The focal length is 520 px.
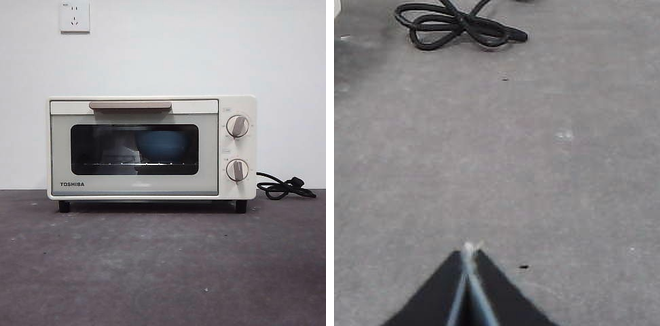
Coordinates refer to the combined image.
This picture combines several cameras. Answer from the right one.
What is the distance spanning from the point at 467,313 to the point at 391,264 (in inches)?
7.18

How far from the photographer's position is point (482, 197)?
342 millimetres

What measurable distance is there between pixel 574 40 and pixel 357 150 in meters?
0.314

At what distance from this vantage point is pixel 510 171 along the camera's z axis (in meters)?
0.370

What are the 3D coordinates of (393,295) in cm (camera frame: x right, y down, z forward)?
(-5.4, 6.9, 26.8)

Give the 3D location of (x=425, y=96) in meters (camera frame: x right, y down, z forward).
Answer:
(-0.063, -0.059, 0.458)

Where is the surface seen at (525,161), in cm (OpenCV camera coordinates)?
(2.1, -0.1, 38.0)

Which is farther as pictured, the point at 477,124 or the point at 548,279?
the point at 477,124

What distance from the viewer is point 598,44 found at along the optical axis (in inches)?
23.05

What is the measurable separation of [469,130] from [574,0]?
37.9cm

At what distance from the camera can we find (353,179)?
34.8 centimetres

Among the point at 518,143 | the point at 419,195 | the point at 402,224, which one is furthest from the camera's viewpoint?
the point at 518,143

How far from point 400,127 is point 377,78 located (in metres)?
0.092

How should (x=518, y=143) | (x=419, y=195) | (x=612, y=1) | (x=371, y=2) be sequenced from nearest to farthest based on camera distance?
(x=419, y=195) < (x=518, y=143) < (x=371, y=2) < (x=612, y=1)

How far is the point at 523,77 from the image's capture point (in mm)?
502

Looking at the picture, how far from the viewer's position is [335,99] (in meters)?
0.440

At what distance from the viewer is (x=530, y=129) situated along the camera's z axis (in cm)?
42.1

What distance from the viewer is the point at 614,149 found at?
15.87 inches

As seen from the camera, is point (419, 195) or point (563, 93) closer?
point (419, 195)

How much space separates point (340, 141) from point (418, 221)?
0.111 m

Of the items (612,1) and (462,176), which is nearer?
(462,176)

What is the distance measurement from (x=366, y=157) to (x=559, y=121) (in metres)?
0.162

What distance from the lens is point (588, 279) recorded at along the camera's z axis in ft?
0.947
